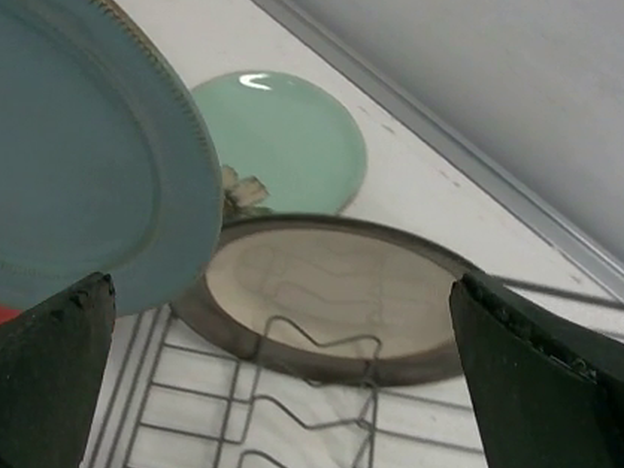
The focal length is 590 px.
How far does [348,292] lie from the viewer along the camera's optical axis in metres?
0.388

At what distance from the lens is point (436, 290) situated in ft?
1.161

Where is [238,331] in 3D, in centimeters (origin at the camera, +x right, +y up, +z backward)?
(-5.4, -7.0, -43.0)

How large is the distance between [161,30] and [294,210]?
27.5 centimetres

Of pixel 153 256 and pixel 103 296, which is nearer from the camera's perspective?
pixel 103 296

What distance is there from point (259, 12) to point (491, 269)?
1.301 ft

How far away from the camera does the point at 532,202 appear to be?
62.1cm

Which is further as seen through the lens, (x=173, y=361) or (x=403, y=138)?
(x=403, y=138)

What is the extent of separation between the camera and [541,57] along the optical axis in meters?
0.554

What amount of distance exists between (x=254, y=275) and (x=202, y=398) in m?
0.127

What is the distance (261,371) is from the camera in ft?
1.523

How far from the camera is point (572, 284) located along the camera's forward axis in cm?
56.0

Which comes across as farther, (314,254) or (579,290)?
(579,290)

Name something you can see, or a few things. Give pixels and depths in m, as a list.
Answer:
- rack [297, 461]: 0.439 m

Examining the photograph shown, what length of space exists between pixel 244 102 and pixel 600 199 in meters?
0.371

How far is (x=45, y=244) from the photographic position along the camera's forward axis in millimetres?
270

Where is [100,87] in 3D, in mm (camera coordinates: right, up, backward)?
(-75, 52, -201)

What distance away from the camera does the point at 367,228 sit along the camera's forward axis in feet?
0.976
